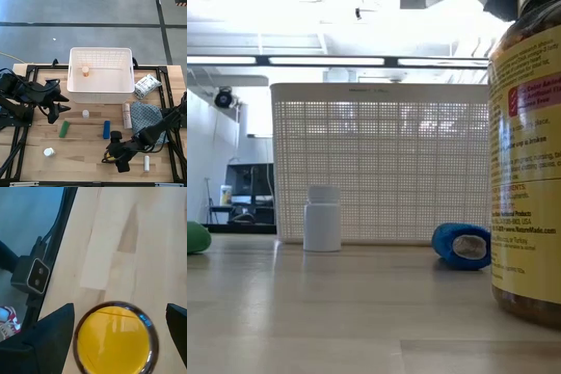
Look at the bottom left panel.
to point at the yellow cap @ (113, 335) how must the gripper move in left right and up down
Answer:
Left 0.3 in, then down 0.6 in.
